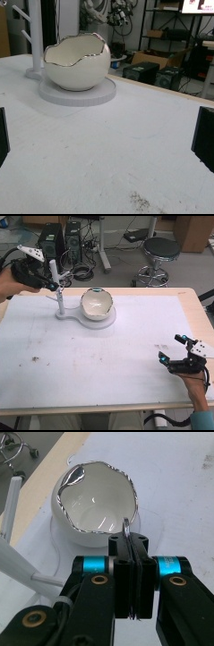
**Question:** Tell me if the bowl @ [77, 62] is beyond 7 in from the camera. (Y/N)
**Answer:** Y

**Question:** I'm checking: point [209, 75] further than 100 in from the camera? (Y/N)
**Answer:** N

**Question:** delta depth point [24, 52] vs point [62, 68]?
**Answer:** 79.9 in

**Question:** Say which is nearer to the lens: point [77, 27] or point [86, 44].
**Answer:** Point [86, 44]

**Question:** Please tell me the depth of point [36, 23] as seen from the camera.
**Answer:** 17.2 in

